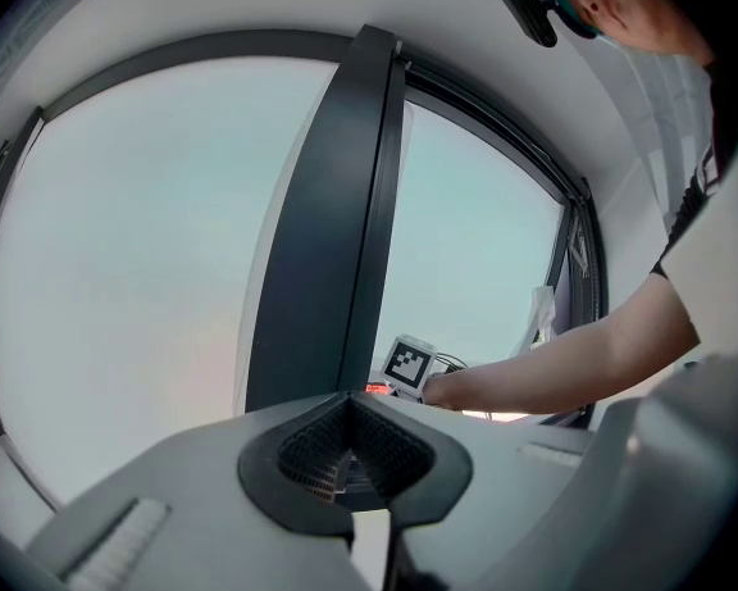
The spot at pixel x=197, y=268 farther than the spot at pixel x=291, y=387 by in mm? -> 166
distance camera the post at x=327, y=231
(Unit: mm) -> 161
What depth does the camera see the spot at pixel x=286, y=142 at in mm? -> 313
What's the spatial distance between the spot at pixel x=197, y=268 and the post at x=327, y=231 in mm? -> 351
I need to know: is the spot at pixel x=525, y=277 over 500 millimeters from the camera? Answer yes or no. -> yes
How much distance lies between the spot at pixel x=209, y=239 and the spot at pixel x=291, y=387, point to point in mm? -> 362
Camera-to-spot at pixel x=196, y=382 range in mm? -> 349
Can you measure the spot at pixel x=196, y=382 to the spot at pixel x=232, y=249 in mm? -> 349
